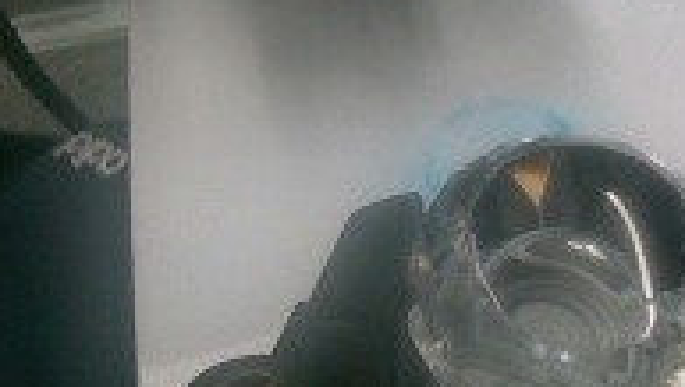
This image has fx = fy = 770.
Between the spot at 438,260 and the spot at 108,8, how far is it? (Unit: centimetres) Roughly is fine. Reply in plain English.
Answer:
A straight line from the spot at 108,8 to the spot at 438,260 would be 127 centimetres long.
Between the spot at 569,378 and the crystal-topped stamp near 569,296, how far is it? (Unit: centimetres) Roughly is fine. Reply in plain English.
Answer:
A straight line from the crystal-topped stamp near 569,296 to the spot at 569,378 would be 1 centimetre long.
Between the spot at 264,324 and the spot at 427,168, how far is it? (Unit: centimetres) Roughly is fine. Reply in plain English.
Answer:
A straight line from the spot at 427,168 to the spot at 264,324 would be 6 centimetres long.
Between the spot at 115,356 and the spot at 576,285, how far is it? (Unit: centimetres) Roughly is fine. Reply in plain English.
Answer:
A straight line from the spot at 576,285 to the spot at 115,356 would be 16 centimetres long.
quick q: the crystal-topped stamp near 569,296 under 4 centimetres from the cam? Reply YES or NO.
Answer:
NO
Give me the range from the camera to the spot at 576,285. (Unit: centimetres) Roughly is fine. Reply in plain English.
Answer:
From where the picture was taken, the spot at 576,285 is about 8 centimetres away.
